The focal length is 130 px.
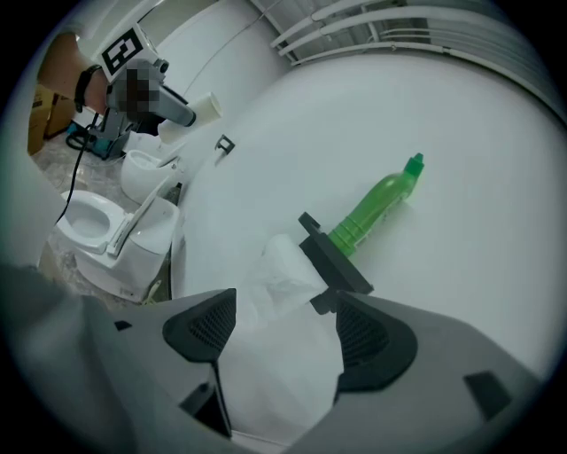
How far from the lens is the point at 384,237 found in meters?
0.224

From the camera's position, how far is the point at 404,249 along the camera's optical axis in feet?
0.644

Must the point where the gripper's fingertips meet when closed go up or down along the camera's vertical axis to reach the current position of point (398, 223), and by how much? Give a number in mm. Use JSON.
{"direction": "up", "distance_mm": 56}

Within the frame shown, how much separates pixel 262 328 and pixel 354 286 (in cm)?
27.5

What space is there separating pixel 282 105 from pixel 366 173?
33.78 inches

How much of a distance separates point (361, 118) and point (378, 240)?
0.416 m

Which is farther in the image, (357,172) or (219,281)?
(219,281)

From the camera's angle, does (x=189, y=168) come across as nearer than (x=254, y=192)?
No

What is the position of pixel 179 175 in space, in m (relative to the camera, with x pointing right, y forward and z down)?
(-1.095, 1.130, -0.521)

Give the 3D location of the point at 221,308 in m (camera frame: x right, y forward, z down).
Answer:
(-0.040, 0.072, 0.053)

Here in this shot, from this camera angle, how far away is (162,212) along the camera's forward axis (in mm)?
505

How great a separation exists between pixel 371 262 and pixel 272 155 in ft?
1.763

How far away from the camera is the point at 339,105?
427 mm

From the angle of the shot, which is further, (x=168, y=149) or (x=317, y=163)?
(x=168, y=149)

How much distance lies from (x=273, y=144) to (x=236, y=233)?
44.0 centimetres

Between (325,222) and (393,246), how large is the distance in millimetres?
154

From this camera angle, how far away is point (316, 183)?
0.359 m

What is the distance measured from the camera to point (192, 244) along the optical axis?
69.8cm

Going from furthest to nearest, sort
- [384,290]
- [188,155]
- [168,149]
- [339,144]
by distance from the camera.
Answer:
[188,155] > [168,149] > [339,144] > [384,290]

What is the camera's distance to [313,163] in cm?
39.3

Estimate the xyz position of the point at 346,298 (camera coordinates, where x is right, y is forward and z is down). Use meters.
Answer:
(0.037, 0.069, 0.043)

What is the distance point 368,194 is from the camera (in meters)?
0.187

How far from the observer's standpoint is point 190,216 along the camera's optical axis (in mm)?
902

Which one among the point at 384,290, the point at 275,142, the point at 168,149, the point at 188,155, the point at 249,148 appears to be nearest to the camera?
the point at 384,290

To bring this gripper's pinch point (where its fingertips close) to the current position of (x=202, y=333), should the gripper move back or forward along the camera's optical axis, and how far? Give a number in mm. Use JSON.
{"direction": "back", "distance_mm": 56}

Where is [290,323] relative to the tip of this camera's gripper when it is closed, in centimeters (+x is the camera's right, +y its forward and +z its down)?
(1.9, 15.8, 17.0)

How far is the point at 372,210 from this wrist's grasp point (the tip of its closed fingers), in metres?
0.170
